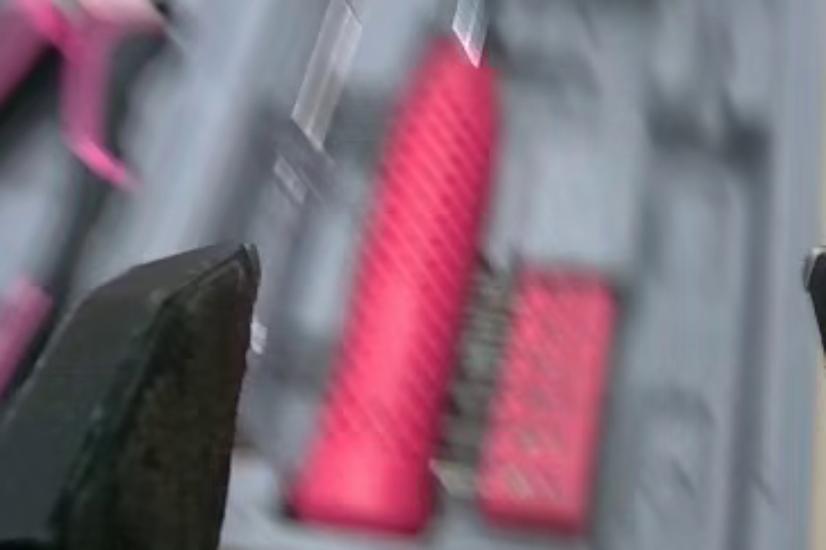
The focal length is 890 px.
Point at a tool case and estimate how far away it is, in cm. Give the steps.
Pixel: (658, 162)
Opposite edges: (130, 199), (817, 211)
Apparent size = √((817 − 130)² + (211 − 199)²) = 687 px
Physical size ≈ 13.5 cm
Depth = focal length × physical size ÷ apparent size = 890 × 13.5 ÷ 687 = 17.5 cm
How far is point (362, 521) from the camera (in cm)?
14.9
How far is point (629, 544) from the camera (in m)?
0.15
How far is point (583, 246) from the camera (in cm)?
17.4
